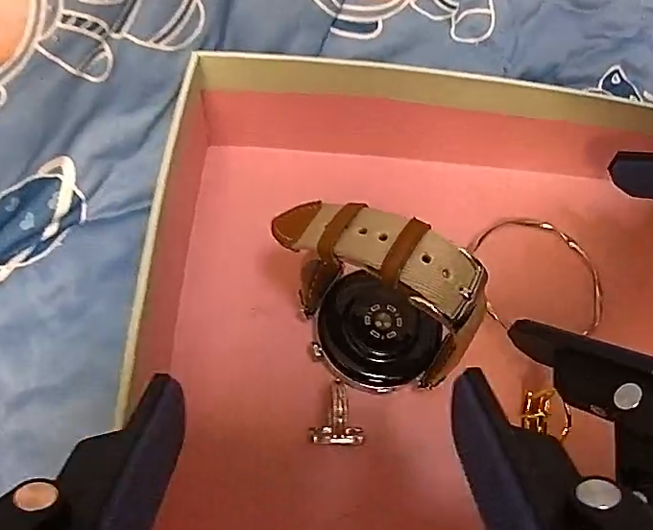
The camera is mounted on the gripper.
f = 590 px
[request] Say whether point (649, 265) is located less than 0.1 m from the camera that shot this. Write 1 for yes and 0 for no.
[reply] 0
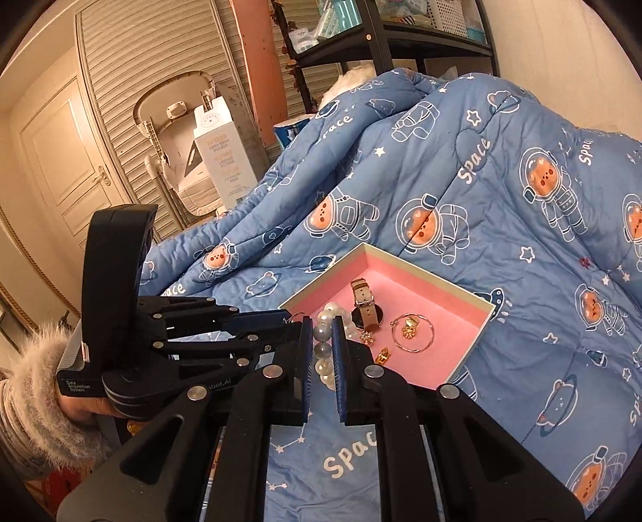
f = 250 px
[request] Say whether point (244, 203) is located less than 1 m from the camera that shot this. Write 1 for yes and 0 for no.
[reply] 1
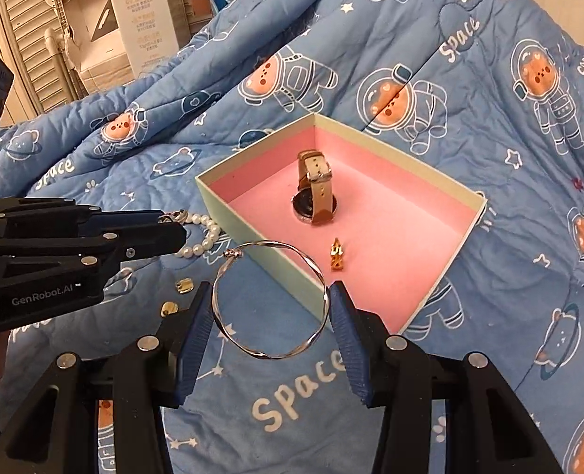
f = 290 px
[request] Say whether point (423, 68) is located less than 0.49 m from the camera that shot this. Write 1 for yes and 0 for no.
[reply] 1
